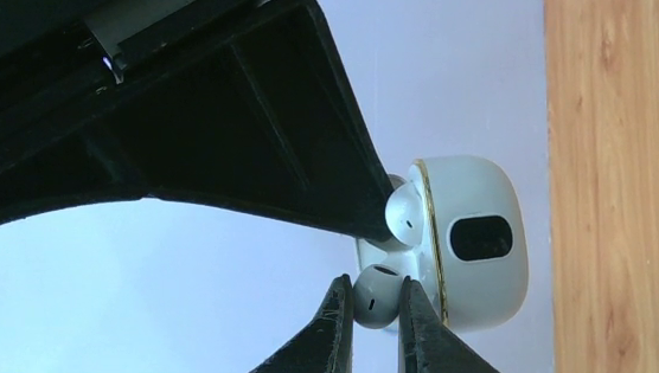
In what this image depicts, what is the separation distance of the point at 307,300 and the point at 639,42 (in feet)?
1.510

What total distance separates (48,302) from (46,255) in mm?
56

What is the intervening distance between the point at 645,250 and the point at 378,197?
0.403 metres

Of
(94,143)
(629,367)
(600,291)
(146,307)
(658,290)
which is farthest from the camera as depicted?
(146,307)

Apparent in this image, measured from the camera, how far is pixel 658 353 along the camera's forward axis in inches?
16.43

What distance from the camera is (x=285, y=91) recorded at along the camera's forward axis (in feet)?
0.469

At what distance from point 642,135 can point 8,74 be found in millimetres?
502

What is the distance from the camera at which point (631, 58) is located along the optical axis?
0.488 m

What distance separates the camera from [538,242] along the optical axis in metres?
0.648

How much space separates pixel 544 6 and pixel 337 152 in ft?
2.211

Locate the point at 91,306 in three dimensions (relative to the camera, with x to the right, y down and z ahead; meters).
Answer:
(-0.280, 0.143, 0.629)

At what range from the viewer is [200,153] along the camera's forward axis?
0.456ft

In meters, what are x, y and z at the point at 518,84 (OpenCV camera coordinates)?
(0.259, -0.139, 0.689)

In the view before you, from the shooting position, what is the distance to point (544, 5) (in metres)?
0.707

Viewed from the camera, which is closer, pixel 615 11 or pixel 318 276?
pixel 615 11

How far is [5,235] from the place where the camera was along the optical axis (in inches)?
25.38

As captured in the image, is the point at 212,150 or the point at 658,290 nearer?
the point at 212,150

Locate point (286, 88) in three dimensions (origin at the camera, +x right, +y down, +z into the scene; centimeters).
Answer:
(-1.1, -2.6, 14.3)

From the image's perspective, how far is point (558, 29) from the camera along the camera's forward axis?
0.656 metres

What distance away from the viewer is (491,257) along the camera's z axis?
14.0 centimetres

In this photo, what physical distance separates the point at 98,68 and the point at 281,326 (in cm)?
54.8

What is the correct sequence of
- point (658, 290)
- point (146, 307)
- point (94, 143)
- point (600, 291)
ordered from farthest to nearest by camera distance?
1. point (146, 307)
2. point (600, 291)
3. point (658, 290)
4. point (94, 143)

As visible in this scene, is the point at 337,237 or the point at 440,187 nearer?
the point at 440,187
